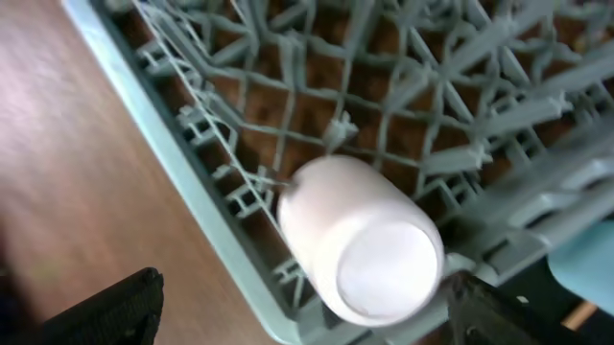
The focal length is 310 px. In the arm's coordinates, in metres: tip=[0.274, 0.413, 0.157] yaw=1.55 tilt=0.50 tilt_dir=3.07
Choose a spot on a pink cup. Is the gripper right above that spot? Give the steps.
Pink cup: at (360, 250)
Where the gripper would land: (300, 228)
Offset right in the image ≈ 0.025 m
Offset up in the image ≈ 0.004 m
Image right, in the arm's axes = (cos(yaw), sin(yaw)) = (cos(1.55), sin(1.55)) = (0.021, 1.000)
Image up, in the arm's axes = (-sin(yaw), cos(yaw)) = (-1.000, 0.021)
Move = offset right · image right + offset up · image up = 0.025 · (0.021, 1.000) + 0.004 · (-1.000, 0.021) = (-0.003, 0.025) m
Target = tip + move = (0.274, 0.413) + (-0.003, 0.025) = (0.271, 0.438) m
Distance to move = √((-0.003)² + 0.025²) = 0.025 m
Lined up (within 0.02 m)? 0.025 ≥ 0.02, so no
